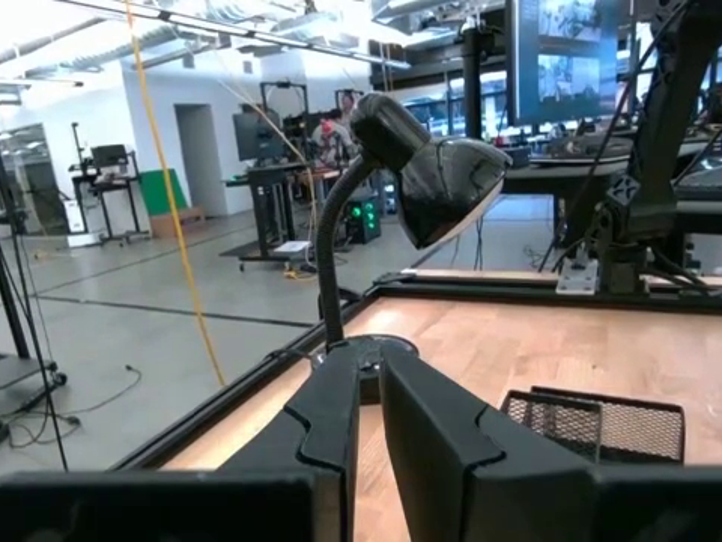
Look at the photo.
Point (100, 101) further away than point (256, 185)?
Answer:
Yes
Check whether the distance from the camera to point (512, 410) exceeds 0.29 metres.
Answer:
Yes
Which is further off, point (569, 434) or point (268, 216)? Tell me briefly.
Answer:
Point (268, 216), I'd say.
Does point (110, 354) or point (130, 188) sit farther from the camera? Answer in a sentence.
Answer:
Point (130, 188), it's more distant.
Estimate the real-world distance between point (569, 434) and point (130, 188). In meters, please. Tell me briefly.
Answer:
About 6.22 metres.
Could you tell me how far apart point (110, 354) and point (512, 410) really are? In meters, please. Answer in a sentence.
Answer:
The distance is about 2.97 metres.
